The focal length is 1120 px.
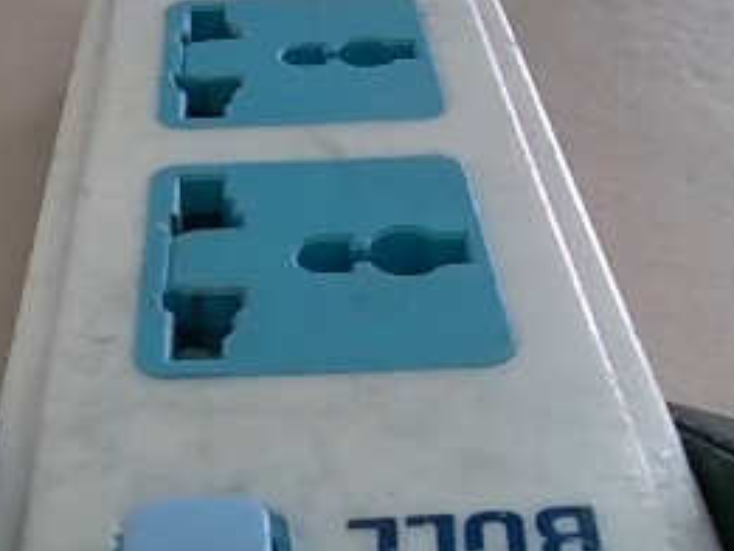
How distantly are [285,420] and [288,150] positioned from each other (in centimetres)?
4.0

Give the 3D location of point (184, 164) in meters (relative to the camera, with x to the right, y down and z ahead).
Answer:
(-0.019, -0.012, 0.117)

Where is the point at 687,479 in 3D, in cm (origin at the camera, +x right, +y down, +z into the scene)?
(2.3, 1.5, 8.3)

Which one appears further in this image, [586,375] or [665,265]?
[665,265]

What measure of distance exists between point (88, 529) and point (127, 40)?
0.080 meters

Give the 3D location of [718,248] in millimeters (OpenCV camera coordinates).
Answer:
(47, -3, 157)

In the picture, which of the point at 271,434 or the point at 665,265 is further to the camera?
the point at 665,265

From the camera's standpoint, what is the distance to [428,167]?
0.383ft

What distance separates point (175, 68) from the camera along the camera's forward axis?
0.133 metres

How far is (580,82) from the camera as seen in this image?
0.191m

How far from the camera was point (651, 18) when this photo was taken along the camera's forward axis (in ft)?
0.701

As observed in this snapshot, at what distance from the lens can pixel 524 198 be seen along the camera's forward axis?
115 mm

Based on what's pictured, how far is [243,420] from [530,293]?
0.096 feet

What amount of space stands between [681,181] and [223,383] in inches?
3.96

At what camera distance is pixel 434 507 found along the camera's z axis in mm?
81

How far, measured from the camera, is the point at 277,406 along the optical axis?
0.089 m

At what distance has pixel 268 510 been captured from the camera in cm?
8.0

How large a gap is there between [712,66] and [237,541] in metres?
0.152

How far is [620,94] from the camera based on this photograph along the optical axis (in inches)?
7.47

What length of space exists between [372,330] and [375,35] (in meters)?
0.058
